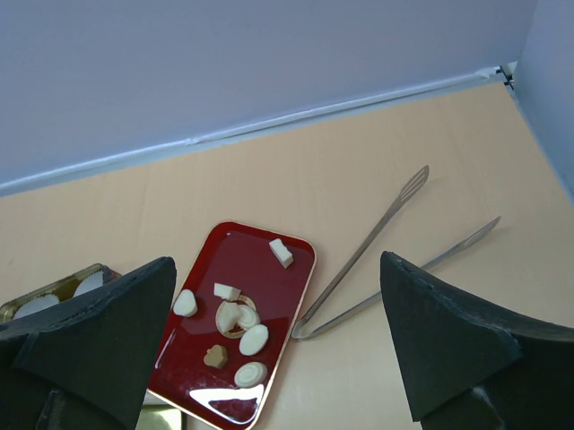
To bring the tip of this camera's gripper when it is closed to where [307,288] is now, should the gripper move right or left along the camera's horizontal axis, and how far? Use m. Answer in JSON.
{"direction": "right", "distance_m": 0.028}

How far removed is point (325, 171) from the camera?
1.764 feet

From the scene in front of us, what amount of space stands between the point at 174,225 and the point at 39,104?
0.295 meters

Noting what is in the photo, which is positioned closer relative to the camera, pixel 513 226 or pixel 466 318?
pixel 466 318

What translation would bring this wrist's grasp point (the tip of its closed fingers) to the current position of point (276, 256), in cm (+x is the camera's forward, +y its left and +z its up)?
(32.8, 1.1, -3.3)

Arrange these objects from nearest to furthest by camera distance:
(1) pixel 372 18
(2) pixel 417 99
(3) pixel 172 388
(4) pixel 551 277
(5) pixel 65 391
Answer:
(5) pixel 65 391
(4) pixel 551 277
(3) pixel 172 388
(1) pixel 372 18
(2) pixel 417 99

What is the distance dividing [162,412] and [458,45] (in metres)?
0.634

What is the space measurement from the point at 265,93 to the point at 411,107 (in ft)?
0.769

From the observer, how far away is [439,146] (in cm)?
51.0

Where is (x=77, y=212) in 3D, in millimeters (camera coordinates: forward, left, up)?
(626, 376, 9)

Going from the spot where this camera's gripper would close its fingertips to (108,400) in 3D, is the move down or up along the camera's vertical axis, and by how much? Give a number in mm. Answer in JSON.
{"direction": "down", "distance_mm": 31}

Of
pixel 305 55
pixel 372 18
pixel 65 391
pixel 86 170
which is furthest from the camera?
pixel 86 170

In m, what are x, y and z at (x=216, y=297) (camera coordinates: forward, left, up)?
(0.473, 0.096, -0.107)

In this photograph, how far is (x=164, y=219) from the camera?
568mm

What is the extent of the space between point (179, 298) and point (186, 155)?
27.6 centimetres

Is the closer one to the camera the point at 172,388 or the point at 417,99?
the point at 172,388

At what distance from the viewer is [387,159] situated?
521mm

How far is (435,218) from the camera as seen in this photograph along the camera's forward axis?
1.496ft

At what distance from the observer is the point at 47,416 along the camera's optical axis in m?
0.073

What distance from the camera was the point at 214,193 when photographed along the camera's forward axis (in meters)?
0.568

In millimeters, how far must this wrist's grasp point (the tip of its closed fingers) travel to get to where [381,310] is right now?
302

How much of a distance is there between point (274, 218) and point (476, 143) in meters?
0.306

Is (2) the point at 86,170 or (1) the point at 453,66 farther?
(2) the point at 86,170

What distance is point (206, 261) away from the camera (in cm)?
50.3

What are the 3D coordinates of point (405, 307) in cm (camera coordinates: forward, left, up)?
(11.7, -3.9, -3.0)

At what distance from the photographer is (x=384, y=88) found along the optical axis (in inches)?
22.62
